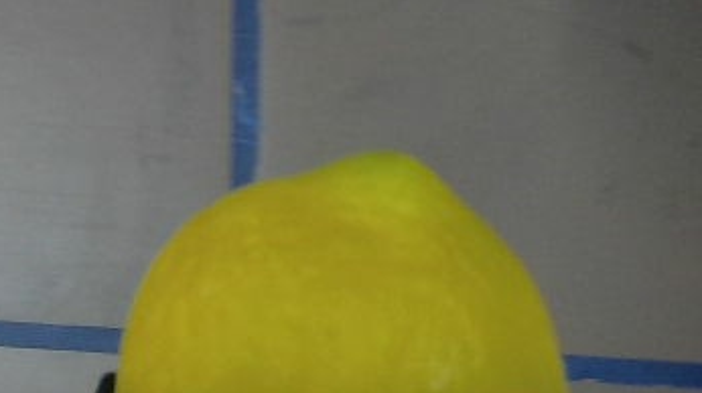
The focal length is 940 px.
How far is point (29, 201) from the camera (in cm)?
34.1
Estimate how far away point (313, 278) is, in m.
0.124
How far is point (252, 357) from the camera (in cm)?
12.0
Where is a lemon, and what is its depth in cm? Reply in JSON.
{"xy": [343, 385], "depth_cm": 11.7}
